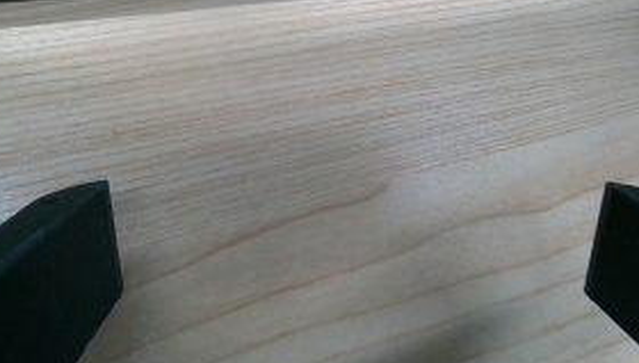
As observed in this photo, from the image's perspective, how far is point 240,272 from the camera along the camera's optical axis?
0.361ft

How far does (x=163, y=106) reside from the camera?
12.5cm

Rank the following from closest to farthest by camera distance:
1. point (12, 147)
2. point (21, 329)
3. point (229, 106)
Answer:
point (21, 329) < point (12, 147) < point (229, 106)

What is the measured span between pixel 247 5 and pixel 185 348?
0.10 meters

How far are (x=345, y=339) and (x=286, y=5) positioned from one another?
0.329 feet

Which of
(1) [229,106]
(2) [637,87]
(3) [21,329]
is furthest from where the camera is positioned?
(2) [637,87]

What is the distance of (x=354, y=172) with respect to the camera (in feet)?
0.43

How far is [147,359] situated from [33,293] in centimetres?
4.0

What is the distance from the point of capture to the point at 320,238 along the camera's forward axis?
4.70 inches

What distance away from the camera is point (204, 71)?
133 mm

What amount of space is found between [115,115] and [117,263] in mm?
49

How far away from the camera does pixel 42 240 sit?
0.210ft

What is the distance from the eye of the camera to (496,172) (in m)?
0.14

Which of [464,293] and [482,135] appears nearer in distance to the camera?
[464,293]

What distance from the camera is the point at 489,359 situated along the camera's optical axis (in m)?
0.12

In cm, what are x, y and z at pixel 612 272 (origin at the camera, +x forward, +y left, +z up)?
(9.1, -5.3, -1.6)

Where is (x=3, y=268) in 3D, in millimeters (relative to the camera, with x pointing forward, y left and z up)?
(57, 38, -10)

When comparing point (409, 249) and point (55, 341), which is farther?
point (409, 249)

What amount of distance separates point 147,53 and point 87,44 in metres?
0.01

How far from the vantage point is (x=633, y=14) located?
20.5 cm

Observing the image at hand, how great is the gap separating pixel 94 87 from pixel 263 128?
0.143 feet

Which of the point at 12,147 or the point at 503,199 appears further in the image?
the point at 503,199

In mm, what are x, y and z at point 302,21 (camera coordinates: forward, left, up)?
(152, 5, 49)
